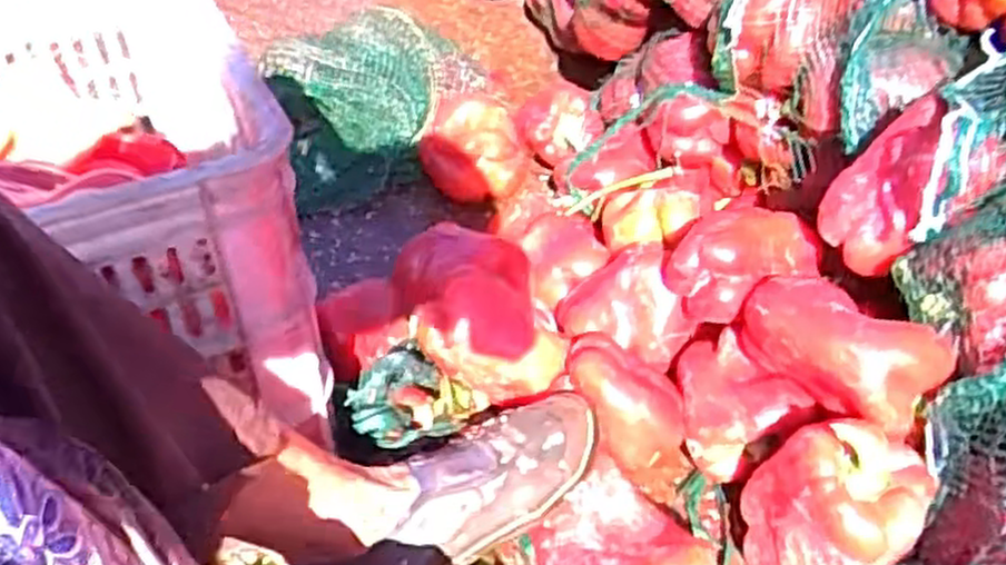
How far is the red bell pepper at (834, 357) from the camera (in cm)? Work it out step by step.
Endpoints: (744, 300), (937, 388)
Actual span ≈ 14.2 cm
Span in the image = √((937 − 744)² + (388 − 300)²) = 212 px
Focal length ≈ 890 px
Depth = focal length × actual span / span in the image = 890 × 14.2 / 212 = 59.6 cm
